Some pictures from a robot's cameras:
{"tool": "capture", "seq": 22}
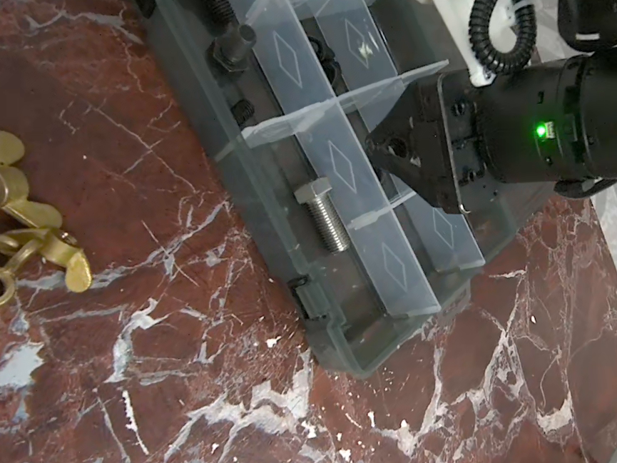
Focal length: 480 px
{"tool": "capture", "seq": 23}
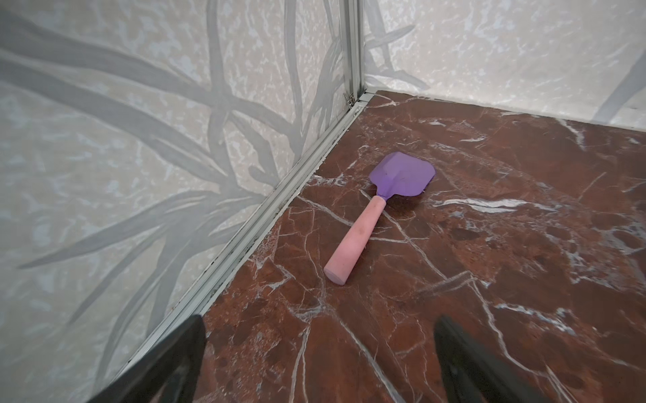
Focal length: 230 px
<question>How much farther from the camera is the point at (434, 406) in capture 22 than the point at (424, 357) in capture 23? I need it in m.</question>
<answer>0.173</answer>
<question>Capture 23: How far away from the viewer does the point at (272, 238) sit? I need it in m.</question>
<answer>0.287</answer>
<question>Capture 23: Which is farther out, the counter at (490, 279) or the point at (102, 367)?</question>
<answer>point at (102, 367)</answer>
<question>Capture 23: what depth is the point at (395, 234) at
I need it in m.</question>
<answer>0.266</answer>
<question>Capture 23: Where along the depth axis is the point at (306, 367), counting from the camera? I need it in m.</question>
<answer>0.205</answer>
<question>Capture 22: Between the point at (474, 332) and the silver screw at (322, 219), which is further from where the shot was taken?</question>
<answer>point at (474, 332)</answer>
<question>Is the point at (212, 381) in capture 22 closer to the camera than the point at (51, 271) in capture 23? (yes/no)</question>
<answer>no</answer>
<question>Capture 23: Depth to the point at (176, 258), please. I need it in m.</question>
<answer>0.289</answer>
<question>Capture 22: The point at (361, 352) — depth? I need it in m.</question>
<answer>0.319</answer>
